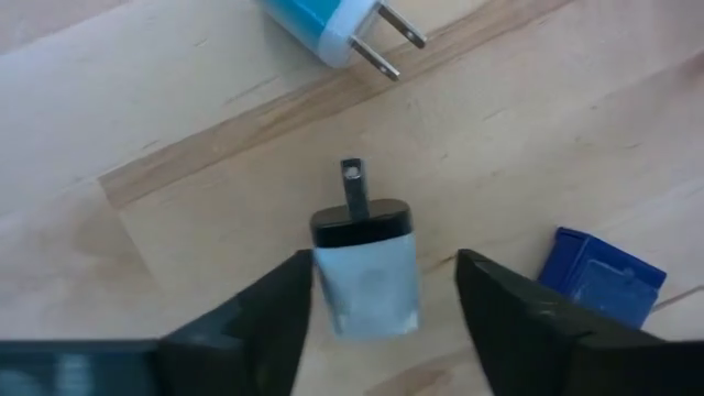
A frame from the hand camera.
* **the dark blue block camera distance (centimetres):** 11.6
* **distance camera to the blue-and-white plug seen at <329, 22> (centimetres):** 8.8
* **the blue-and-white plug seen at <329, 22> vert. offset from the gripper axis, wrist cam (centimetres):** 6.7 up
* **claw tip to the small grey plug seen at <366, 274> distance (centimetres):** 1.6
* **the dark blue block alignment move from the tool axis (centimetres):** 7.0 to the right, 0.7 down
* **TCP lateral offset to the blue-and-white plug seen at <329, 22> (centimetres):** 1.7 to the left
